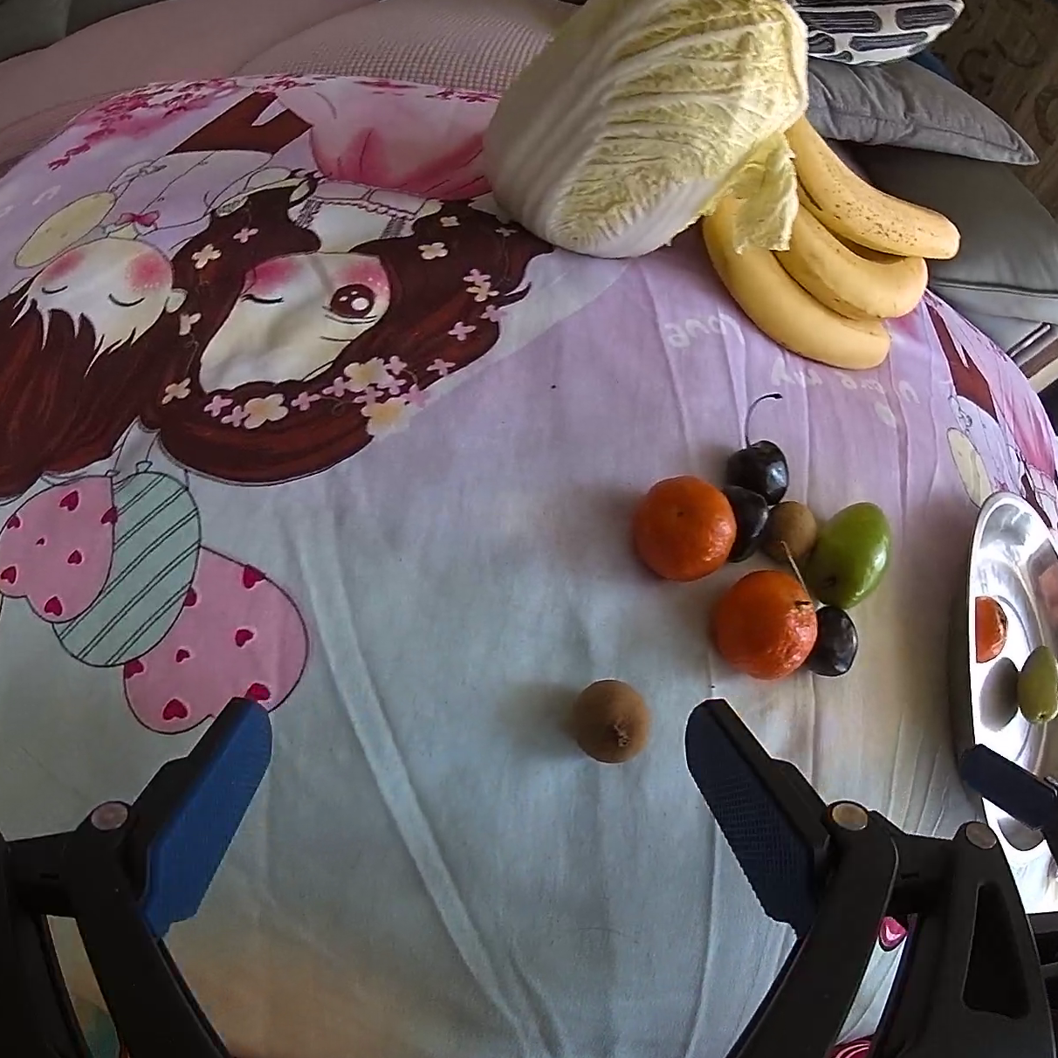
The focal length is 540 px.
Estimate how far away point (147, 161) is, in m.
0.222
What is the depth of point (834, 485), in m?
0.221
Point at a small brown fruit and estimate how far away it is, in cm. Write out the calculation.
Location: (612, 718)
Opposite edges: (582, 750), (639, 693)
Span in the image = √((639 − 582)² + (750 − 693)²) = 81 px
Real span ≈ 2.5 cm
Depth = focal length × real span ÷ span in the image = 540 × 2.5 ÷ 81 = 16.7 cm
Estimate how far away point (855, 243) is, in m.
0.210
